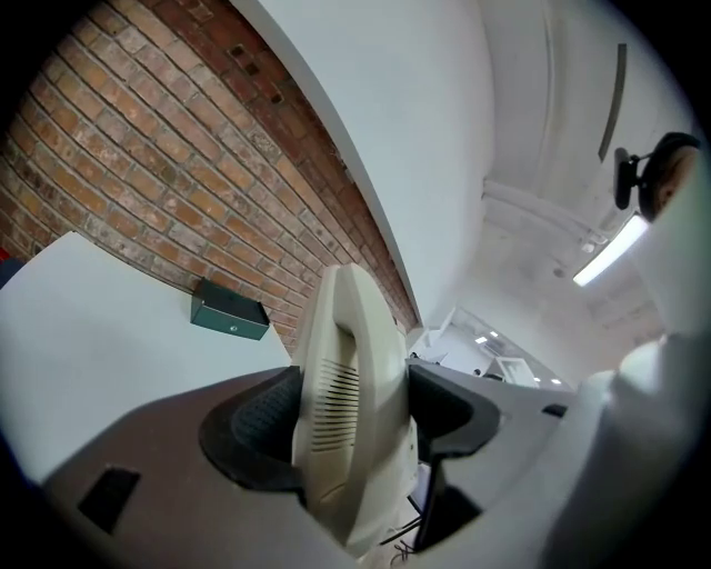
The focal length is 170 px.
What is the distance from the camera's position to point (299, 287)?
739 millimetres

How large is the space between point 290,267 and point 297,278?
0.067 meters

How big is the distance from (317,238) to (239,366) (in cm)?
53.3

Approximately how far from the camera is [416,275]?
3.967 feet

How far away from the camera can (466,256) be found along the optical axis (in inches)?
88.32

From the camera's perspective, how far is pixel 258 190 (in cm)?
43.1

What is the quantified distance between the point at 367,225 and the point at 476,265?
3054 mm

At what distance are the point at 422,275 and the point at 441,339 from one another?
5.161 meters

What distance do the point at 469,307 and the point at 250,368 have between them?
3.264m

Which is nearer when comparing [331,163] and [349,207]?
[331,163]

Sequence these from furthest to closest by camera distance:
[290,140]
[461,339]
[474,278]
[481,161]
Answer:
1. [461,339]
2. [474,278]
3. [481,161]
4. [290,140]

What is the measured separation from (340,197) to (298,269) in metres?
0.346

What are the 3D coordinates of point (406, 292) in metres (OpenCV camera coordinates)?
(0.514, 0.071, 1.646)

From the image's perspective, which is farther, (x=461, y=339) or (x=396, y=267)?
(x=461, y=339)

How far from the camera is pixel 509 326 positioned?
223.8 cm

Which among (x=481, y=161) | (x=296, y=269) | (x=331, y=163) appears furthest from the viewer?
(x=481, y=161)

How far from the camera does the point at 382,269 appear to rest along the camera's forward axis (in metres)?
1.126

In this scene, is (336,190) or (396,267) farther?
(396,267)

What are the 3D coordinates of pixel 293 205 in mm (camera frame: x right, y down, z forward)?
(-212, -281, 533)

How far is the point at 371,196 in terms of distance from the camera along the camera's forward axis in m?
0.599

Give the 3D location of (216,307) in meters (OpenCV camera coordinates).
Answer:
(-0.389, 0.060, 0.392)

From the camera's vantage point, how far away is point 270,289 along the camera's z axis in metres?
0.641

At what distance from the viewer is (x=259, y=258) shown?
1.795ft
